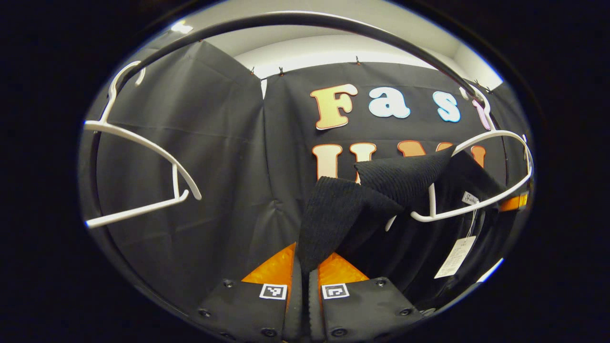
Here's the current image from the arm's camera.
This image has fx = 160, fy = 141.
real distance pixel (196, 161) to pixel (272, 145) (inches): 20
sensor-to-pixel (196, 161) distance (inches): 19
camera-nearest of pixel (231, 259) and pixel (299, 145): pixel (231, 259)
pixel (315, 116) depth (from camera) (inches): 34
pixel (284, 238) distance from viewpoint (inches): 34
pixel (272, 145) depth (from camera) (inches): 35
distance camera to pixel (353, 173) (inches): 30
